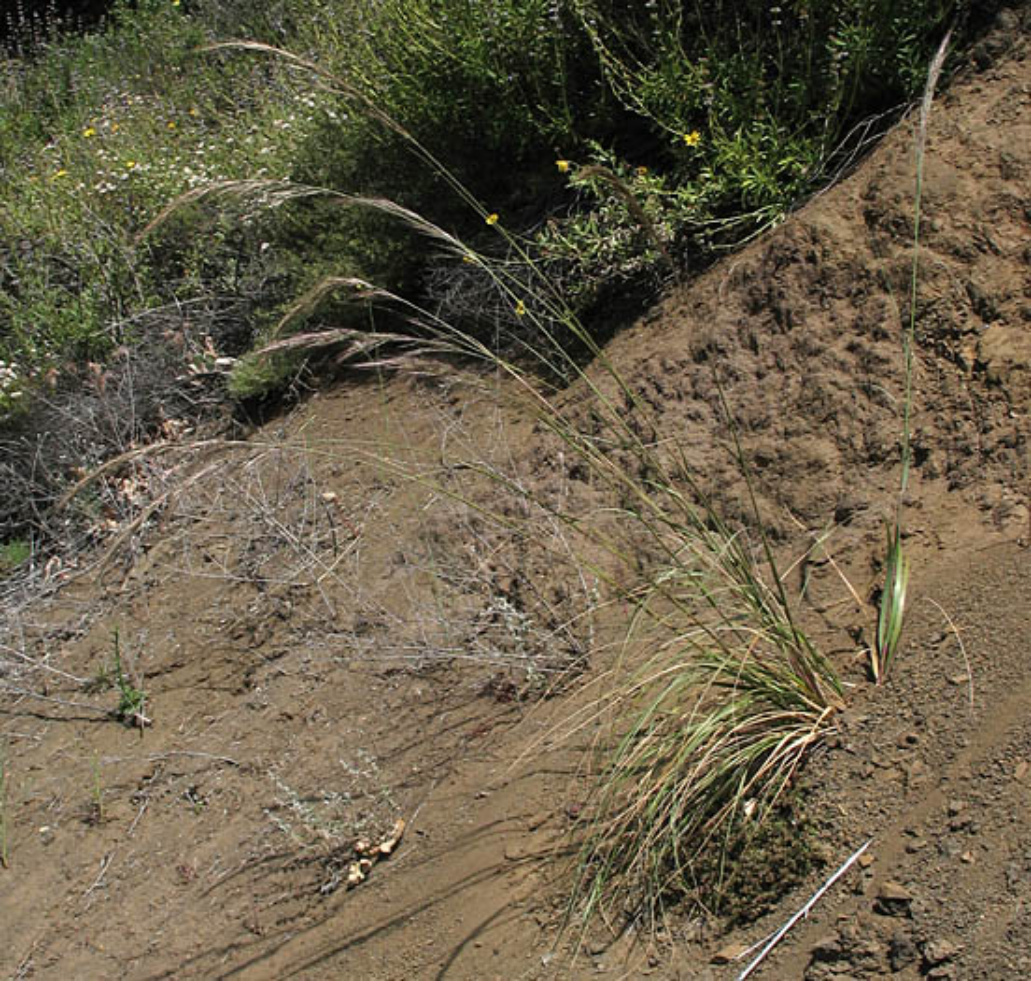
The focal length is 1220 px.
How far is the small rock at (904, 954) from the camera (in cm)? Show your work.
Opposite edges: (899, 931), (899, 972)
Real size ≈ 8.1 cm
Apparent size = 972 − 931 = 41 px
Depth = focal length × real size / apparent size = 1220 × 8.1 / 41 = 241.0 cm
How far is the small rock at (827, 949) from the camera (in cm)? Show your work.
Opposite edges: (810, 952), (841, 952)
Real size ≈ 6.5 cm
Apparent size = 841 − 810 = 31 px
Depth = focal length × real size / apparent size = 1220 × 6.5 / 31 = 255.8 cm
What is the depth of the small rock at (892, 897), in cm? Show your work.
Opposite edges: (873, 899), (913, 899)
Real size ≈ 8.2 cm
Apparent size = 913 − 873 = 40 px
Depth = focal length × real size / apparent size = 1220 × 8.2 / 40 = 250.1 cm
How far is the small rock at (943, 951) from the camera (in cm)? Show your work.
Opposite edges: (921, 952), (960, 952)
Real size ≈ 7.4 cm
Apparent size = 960 − 921 = 39 px
Depth = focal length × real size / apparent size = 1220 × 7.4 / 39 = 231.5 cm
